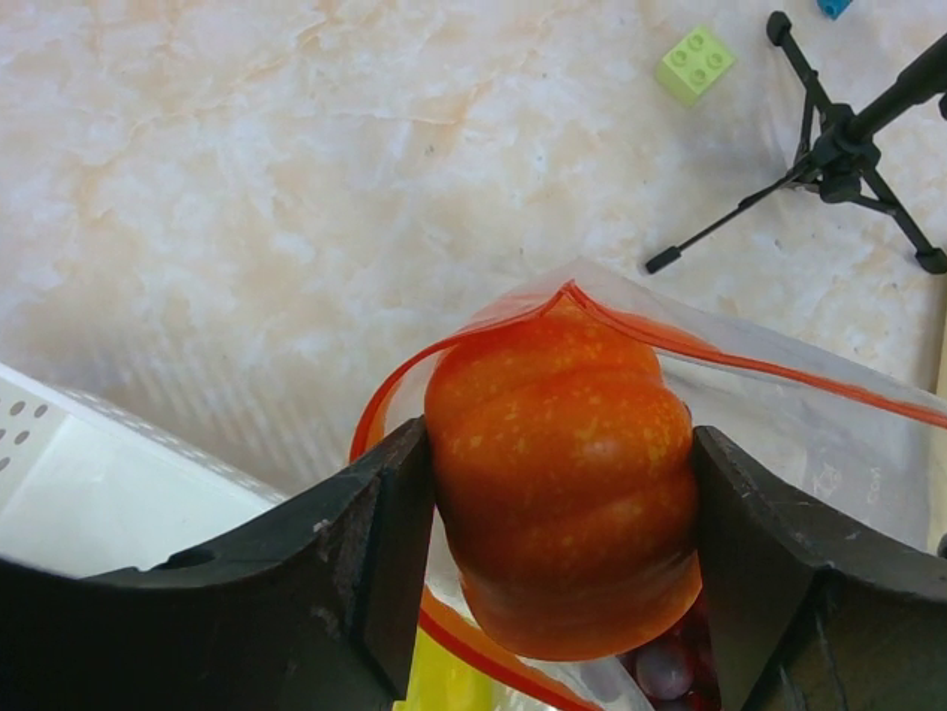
Prompt: Should the end effector go left or right so it's aligned with the green block @ x=698, y=60?
(A) right
(B) left
Response: (A)

Prompt: Robot, how far are your fingertips from the white basket @ x=60, y=486?
(A) 247.2 cm
(B) 62.7 cm
(C) 31.6 cm
(D) 124.5 cm
Response: (C)

Prompt: How much farther forward along the approach axis is the green block @ x=698, y=60 than the fingertips?
(A) 31.4 cm
(B) 20.1 cm
Response: (A)

